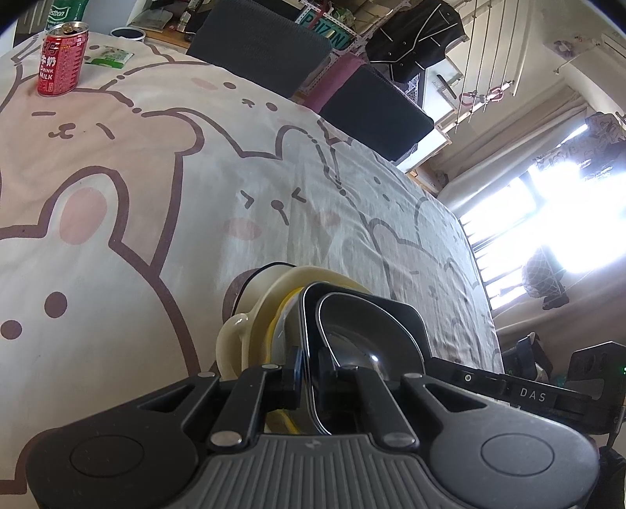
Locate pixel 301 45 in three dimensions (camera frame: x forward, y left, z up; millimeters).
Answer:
(636, 31, 701)

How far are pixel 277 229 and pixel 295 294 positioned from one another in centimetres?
14.3

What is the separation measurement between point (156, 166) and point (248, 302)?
0.19m

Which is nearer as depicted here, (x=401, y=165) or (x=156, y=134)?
(x=156, y=134)

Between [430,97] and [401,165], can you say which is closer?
[430,97]

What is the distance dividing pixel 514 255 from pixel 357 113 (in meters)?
2.24

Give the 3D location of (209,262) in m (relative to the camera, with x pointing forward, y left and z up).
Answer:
(0.261, 0.096, 0.022)

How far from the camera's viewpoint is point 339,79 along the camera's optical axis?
1.42 m

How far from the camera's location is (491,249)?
2.52m

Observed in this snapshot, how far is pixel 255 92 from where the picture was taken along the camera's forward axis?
1.444ft

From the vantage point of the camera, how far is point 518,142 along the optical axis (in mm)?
2020

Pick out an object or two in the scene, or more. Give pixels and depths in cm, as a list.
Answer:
- bench [156, 195]: 25.2 cm
- black bowl [363, 333]: 21.8 cm

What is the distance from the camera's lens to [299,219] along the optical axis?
364 millimetres

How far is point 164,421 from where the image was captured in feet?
0.20

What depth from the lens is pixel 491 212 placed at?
2.57 m

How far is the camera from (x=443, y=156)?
273.2 cm

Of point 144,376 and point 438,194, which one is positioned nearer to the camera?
point 144,376

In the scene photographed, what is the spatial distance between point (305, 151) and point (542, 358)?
6.949 feet
